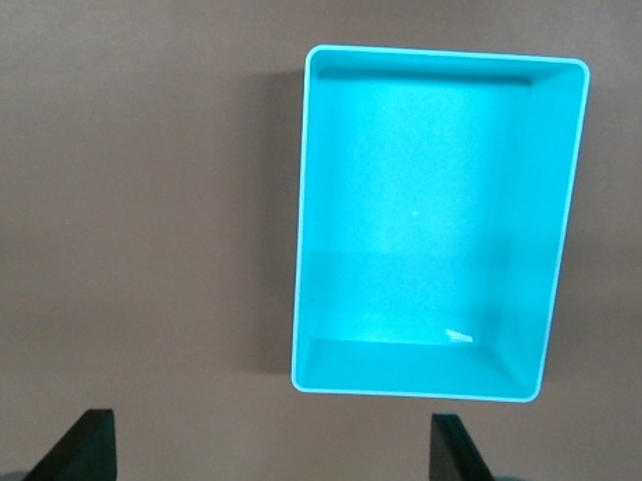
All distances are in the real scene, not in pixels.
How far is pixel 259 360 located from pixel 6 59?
41.5 cm

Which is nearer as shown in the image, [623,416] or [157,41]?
[157,41]

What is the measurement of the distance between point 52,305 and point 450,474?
578mm

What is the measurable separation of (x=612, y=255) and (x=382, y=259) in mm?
249

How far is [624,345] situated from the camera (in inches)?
24.08

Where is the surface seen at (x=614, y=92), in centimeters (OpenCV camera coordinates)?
(29.8, -15.0, 54.3)

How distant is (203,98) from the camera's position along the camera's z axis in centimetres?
54.3

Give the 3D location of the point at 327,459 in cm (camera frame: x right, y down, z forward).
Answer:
(0.7, 26.2, 64.9)

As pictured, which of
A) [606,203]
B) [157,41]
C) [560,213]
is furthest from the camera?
[606,203]

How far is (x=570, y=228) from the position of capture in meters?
0.58

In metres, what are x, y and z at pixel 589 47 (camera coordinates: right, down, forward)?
(0.268, -0.192, 0.532)

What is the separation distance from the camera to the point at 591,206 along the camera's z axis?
1.878 feet

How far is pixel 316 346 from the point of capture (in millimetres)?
597

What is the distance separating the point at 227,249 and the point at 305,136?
0.586 ft

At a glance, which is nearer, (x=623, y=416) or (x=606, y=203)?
(x=606, y=203)

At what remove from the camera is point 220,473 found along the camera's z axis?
0.65m

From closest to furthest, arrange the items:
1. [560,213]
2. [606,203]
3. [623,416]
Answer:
1. [560,213]
2. [606,203]
3. [623,416]

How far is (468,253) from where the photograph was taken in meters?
0.59

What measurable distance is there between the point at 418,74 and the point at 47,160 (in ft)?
1.30

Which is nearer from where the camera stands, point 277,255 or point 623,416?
point 277,255

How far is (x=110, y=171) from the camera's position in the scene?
56.2cm

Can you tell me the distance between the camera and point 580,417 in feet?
2.08

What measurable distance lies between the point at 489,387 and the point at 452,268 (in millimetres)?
128
